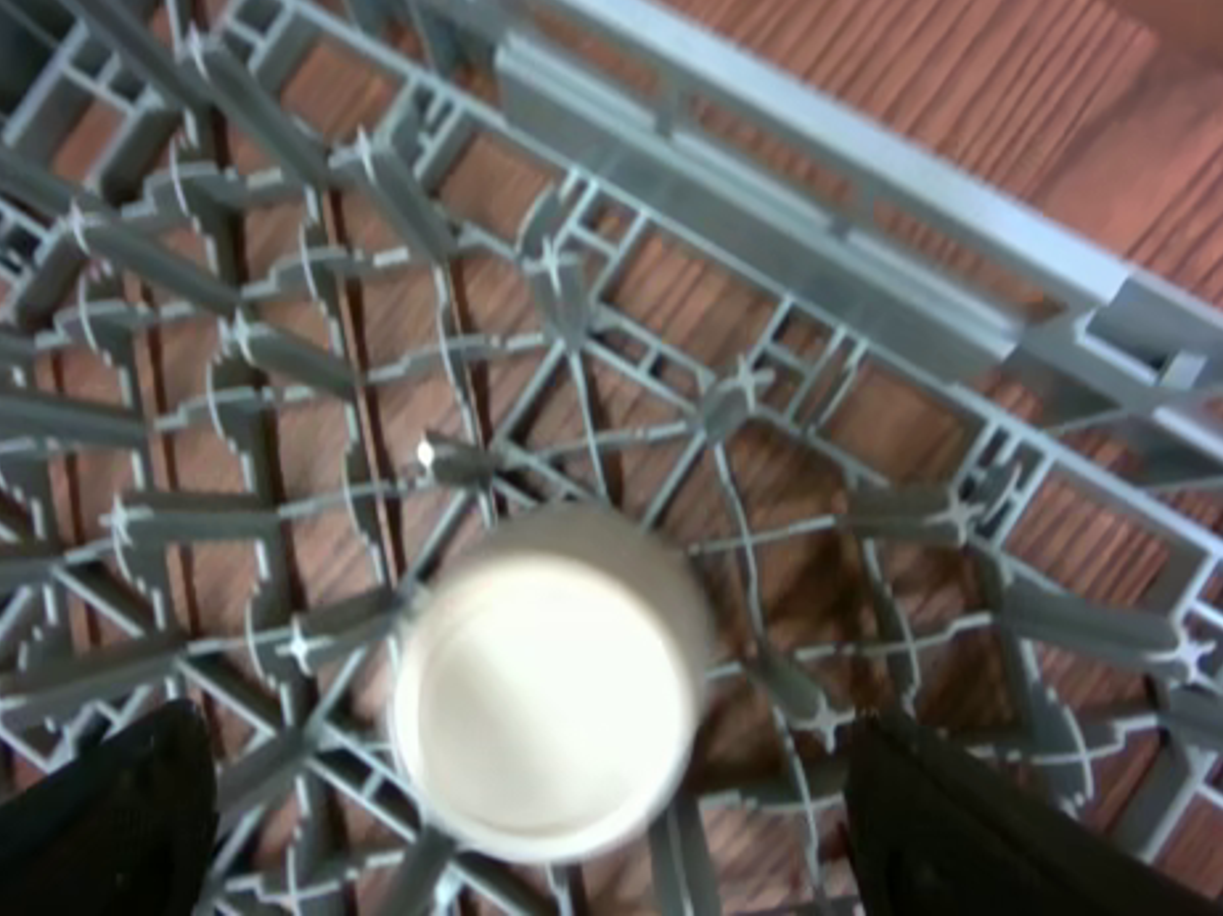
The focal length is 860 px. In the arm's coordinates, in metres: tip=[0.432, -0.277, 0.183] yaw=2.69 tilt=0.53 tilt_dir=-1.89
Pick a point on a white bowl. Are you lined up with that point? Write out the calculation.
White bowl: pixel (554, 641)
Spot straight below the gripper: (554, 661)
Offset right in the picture ≈ 0.000 m
Offset up in the picture ≈ 0.004 m
Picture right, in the arm's axes = (cos(yaw), sin(yaw)) = (cos(2.69), sin(2.69)) = (-0.900, 0.436)
Picture up, in the arm's axes = (-sin(yaw), cos(yaw)) = (-0.436, -0.900)
Move = offset right × picture right + offset up × picture up = 0.000 × (-0.900, 0.436) + 0.004 × (-0.436, -0.900) = (-0.002, -0.004) m
Target = tip + move = (0.432, -0.277) + (-0.002, -0.004) = (0.430, -0.281) m
Distance to move = √((-0.002)² + (-0.004)²) = 0.004 m
Lined up (within 0.02 m)? 0.004 < 0.02, so yes
